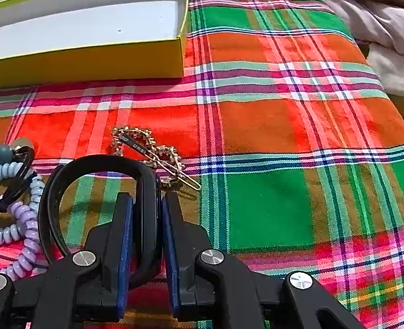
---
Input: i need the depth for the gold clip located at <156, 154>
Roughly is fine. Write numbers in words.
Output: sixteen centimetres
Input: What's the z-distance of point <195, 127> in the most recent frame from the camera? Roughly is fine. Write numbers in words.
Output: seventeen centimetres
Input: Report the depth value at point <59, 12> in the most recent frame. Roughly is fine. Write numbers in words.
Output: twenty-eight centimetres
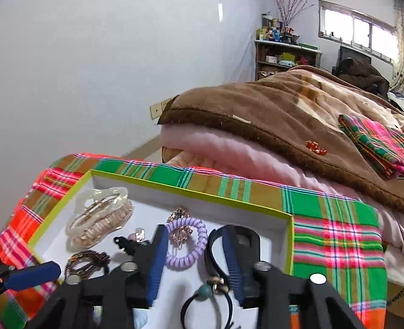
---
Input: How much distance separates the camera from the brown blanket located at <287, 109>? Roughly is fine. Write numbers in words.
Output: forty-six centimetres
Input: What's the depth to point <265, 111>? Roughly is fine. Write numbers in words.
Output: forty-two centimetres
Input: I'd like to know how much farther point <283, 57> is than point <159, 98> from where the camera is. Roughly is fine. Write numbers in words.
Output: sixty-six centimetres
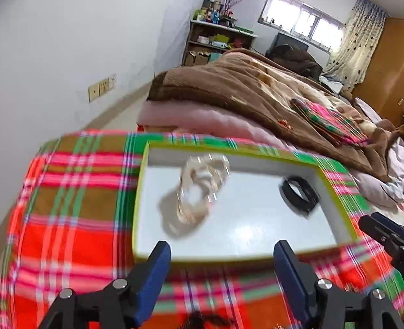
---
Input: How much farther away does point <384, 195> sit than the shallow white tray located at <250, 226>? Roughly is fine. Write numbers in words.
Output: twenty-six centimetres
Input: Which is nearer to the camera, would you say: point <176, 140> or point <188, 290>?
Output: point <188, 290>
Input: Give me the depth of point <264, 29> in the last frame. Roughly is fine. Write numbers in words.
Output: two hundred two centimetres
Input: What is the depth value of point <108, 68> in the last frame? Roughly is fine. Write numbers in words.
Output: ninety-nine centimetres
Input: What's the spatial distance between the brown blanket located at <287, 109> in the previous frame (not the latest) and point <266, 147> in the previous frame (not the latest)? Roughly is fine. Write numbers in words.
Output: nineteen centimetres
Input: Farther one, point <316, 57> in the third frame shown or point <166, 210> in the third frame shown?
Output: point <316, 57> in the third frame shown
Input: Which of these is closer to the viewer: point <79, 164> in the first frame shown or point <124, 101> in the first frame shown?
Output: point <79, 164> in the first frame shown
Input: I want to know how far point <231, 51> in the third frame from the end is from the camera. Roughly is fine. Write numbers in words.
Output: twenty-two centimetres
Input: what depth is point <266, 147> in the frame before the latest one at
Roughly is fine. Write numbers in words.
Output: thirty-five centimetres
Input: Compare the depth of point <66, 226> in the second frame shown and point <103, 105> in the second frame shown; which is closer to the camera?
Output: point <66, 226> in the second frame shown
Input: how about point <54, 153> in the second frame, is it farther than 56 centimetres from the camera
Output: yes
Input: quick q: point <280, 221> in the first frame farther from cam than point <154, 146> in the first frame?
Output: no
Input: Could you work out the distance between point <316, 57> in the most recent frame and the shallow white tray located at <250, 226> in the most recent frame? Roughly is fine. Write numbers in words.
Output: two hundred seventy-one centimetres
